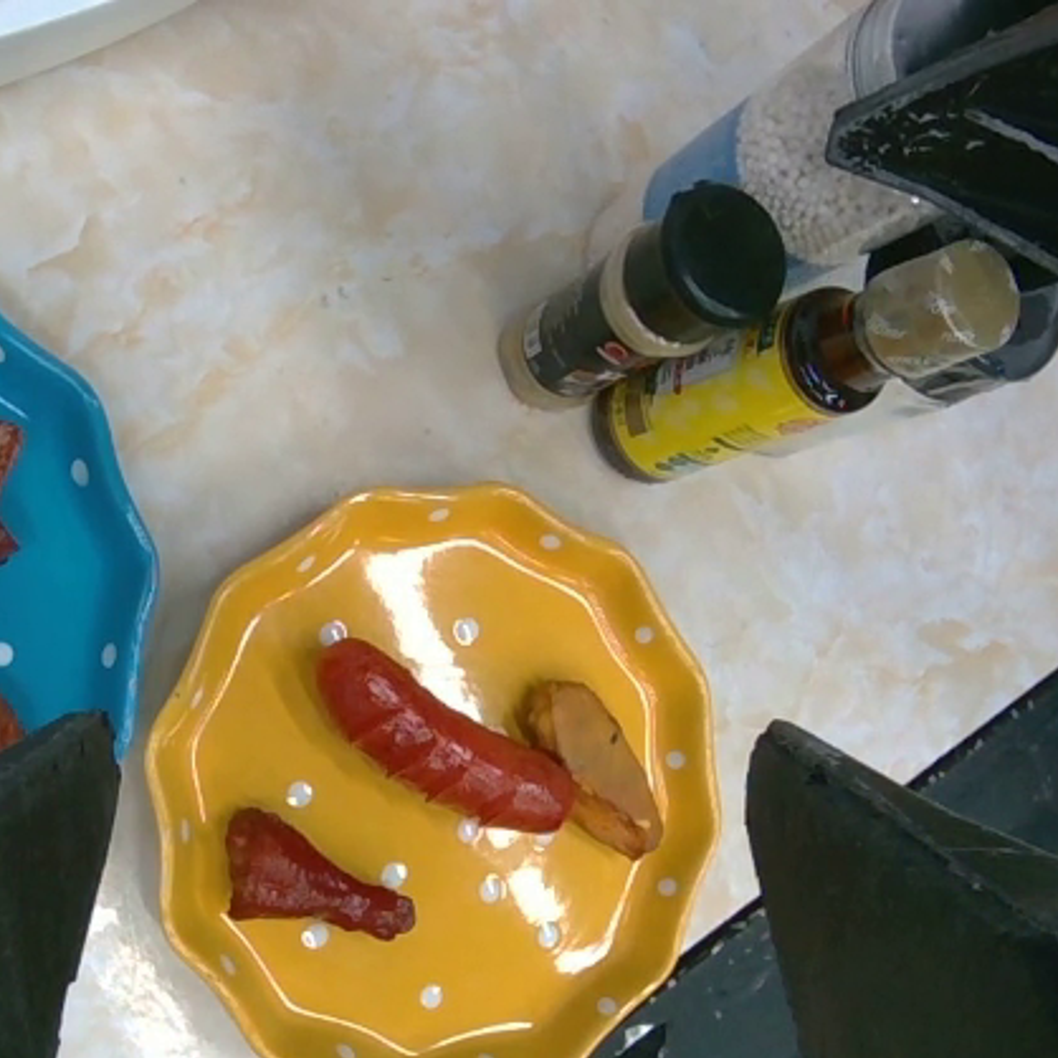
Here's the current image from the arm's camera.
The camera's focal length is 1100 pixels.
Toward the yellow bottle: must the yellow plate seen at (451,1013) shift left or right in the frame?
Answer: Right.
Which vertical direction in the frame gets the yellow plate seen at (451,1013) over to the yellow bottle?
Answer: Up.
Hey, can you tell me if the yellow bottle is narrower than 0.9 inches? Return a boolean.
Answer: False
